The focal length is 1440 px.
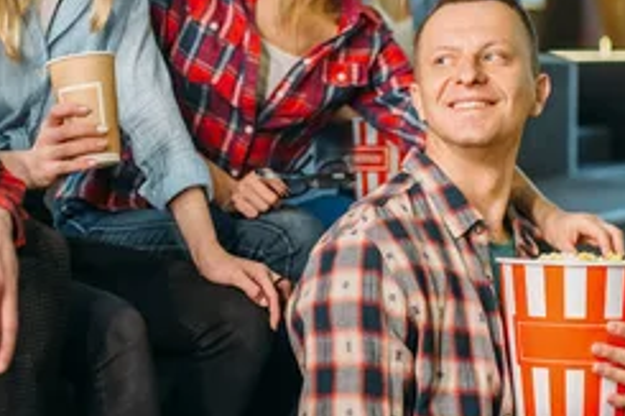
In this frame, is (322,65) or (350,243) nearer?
(350,243)

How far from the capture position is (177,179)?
214 centimetres

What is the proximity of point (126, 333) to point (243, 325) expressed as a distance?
29cm

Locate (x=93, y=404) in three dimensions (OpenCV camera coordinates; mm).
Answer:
(-250, 224, 1645)

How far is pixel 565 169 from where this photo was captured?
17.0 ft

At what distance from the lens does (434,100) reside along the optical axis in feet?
5.42

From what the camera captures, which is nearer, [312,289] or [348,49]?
[312,289]

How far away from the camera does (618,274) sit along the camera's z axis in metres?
1.42

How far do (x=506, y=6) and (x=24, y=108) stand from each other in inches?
31.0

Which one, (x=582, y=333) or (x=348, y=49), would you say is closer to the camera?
(x=582, y=333)

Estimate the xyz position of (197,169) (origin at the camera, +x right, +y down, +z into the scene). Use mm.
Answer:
(-171, -57, 2160)

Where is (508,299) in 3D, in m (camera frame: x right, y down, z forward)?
(0.20, 0.09, 1.48)

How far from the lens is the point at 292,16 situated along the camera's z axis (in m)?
2.44

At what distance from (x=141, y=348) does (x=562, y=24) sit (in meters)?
5.96

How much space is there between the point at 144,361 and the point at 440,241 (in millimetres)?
374

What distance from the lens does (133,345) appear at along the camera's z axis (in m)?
1.66

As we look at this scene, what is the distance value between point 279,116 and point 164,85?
0.79ft

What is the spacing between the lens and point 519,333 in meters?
1.47

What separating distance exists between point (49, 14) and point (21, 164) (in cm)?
40

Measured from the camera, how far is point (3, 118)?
2.11m

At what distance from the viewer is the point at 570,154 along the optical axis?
521 cm
